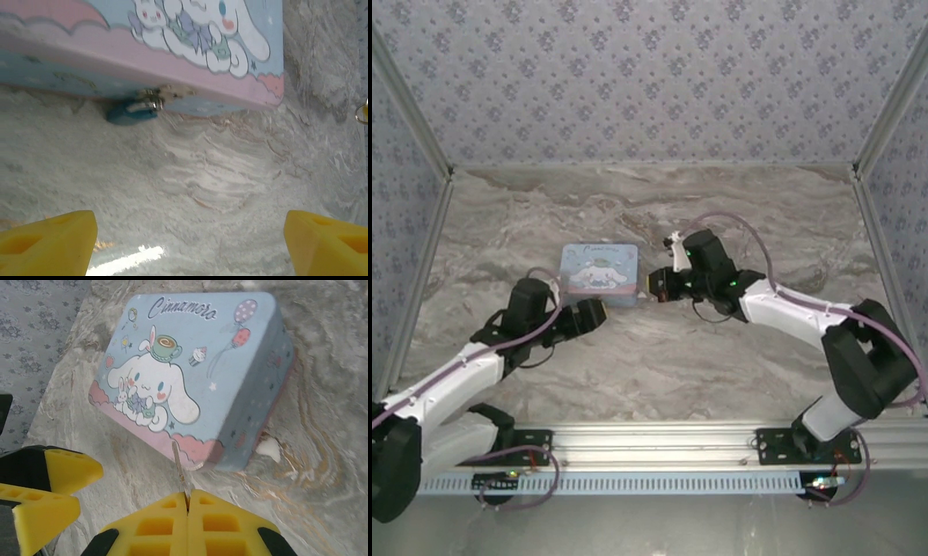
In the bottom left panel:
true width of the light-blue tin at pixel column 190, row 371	0.13 m.
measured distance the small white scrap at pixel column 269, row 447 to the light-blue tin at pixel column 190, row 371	0.10 m.
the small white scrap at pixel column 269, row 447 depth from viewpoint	0.19 m.
